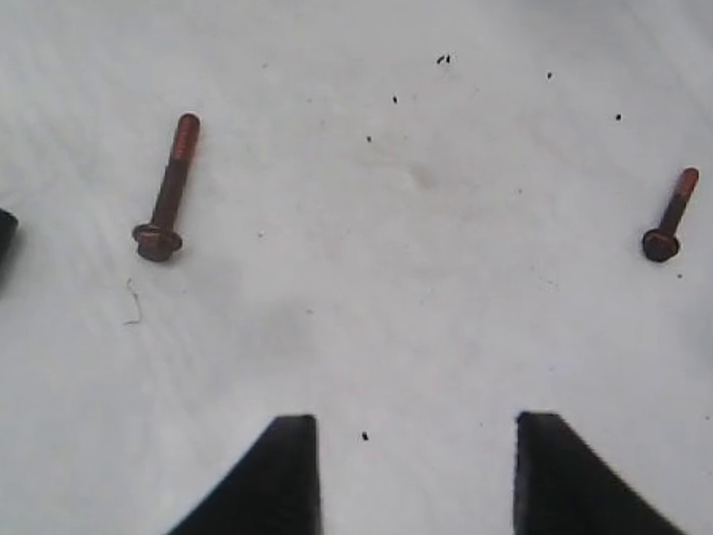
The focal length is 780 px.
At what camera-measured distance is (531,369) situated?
0.389 metres

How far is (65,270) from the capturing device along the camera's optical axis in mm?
338

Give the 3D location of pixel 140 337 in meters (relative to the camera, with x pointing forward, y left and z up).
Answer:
(0.337, 0.090, -0.029)

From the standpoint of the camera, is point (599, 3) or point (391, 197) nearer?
point (391, 197)

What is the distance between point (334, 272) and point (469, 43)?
0.171 meters

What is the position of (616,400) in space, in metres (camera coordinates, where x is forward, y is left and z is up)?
(0.398, -0.134, -0.069)

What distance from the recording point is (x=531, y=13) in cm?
47.6

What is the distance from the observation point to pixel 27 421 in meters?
0.314

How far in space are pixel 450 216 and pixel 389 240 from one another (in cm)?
3.8

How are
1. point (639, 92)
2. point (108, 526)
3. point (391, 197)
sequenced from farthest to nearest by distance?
point (639, 92) → point (391, 197) → point (108, 526)

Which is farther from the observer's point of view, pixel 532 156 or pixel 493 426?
pixel 532 156

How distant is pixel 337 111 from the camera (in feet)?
1.334

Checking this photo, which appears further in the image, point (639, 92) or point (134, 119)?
point (639, 92)

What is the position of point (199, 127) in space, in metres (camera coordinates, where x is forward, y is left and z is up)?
(0.377, 0.074, 0.066)

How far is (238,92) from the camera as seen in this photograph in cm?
39.2

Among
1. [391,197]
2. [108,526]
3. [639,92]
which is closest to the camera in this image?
[108,526]

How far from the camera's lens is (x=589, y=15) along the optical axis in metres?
0.492

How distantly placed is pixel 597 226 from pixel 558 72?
0.101m

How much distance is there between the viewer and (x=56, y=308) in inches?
13.05

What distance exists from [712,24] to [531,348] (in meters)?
0.293

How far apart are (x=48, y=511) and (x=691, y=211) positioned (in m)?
0.373

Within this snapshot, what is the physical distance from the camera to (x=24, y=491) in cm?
30.5

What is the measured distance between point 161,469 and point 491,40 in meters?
0.299
